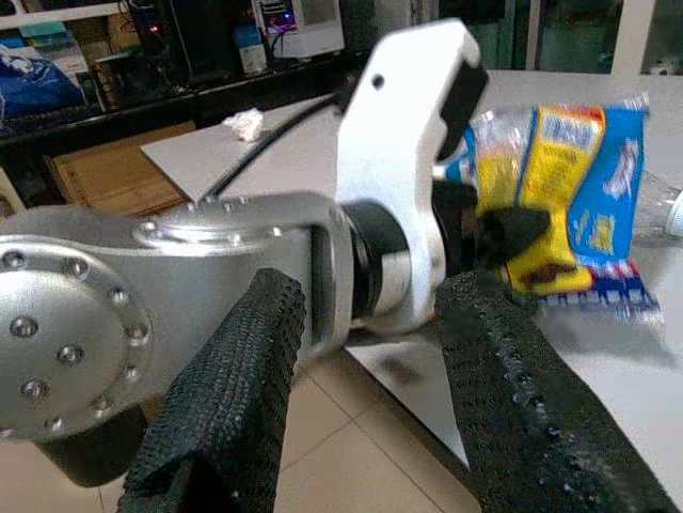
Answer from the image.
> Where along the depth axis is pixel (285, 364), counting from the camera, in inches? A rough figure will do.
3 inches
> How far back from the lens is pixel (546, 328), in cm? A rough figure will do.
22 centimeters
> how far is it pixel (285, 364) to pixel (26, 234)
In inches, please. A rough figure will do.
3 inches
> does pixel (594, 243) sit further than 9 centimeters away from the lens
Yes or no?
yes
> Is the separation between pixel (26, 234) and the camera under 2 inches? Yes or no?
no
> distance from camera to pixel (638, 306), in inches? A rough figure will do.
8 inches
